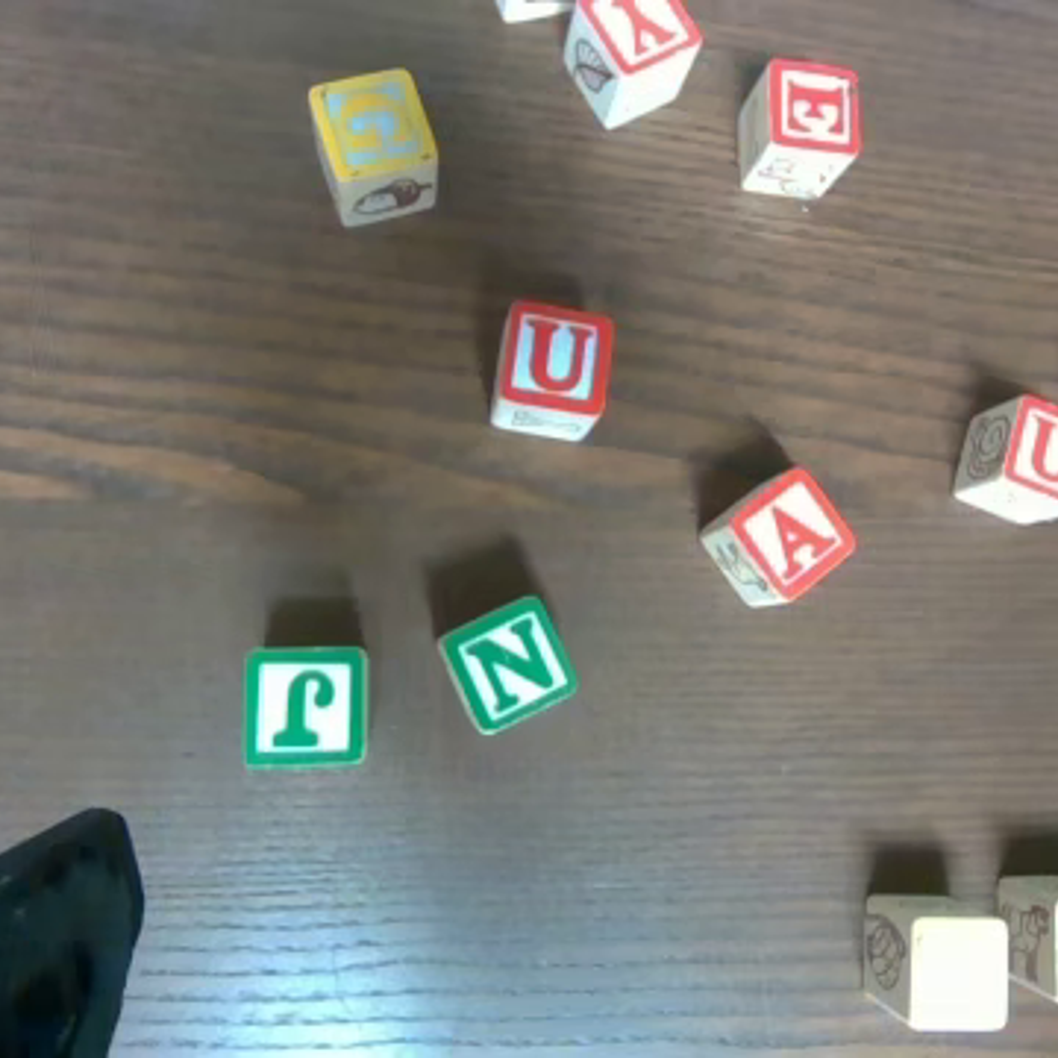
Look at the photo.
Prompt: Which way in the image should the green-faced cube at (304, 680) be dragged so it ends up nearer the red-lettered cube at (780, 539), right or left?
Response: right

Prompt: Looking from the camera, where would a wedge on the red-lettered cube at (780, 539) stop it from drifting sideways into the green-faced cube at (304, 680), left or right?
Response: left

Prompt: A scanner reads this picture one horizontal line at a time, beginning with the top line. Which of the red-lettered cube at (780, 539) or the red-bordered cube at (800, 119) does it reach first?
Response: the red-bordered cube

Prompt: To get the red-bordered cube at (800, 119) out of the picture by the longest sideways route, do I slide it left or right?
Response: left

